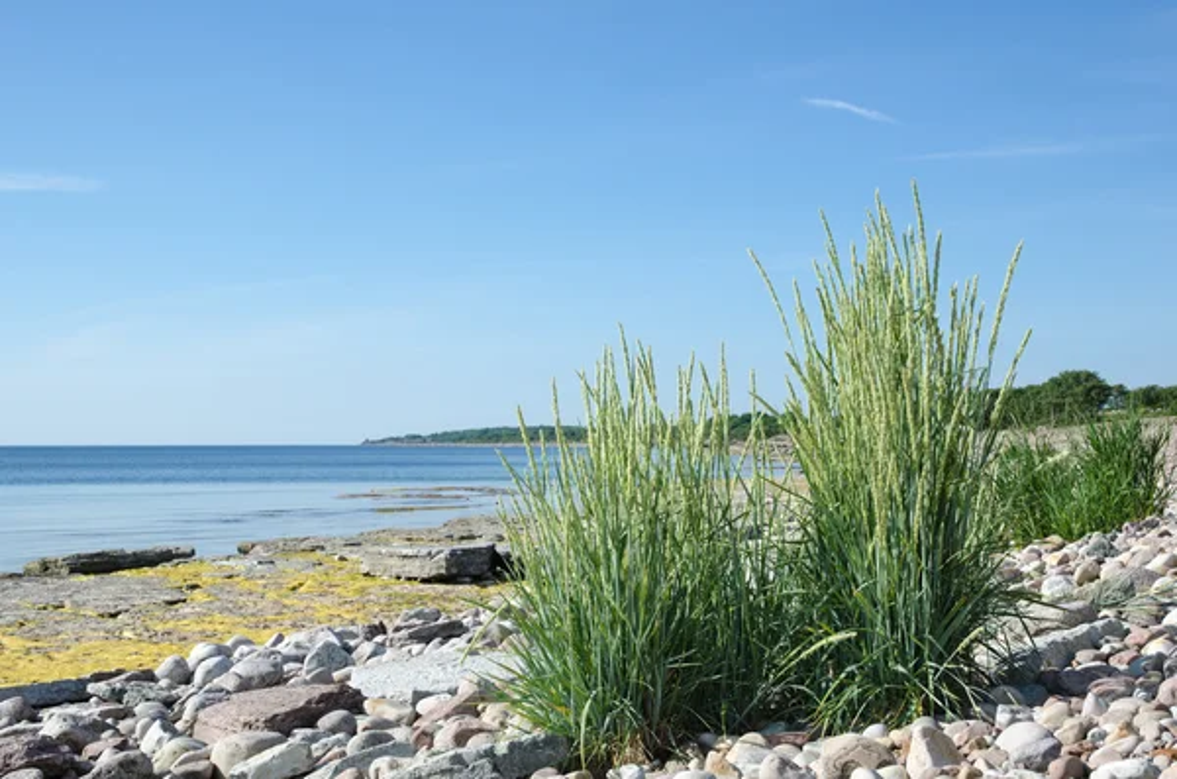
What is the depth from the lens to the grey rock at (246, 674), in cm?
545.3
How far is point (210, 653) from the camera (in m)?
6.191
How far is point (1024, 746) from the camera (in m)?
3.221
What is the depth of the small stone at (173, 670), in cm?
589.8
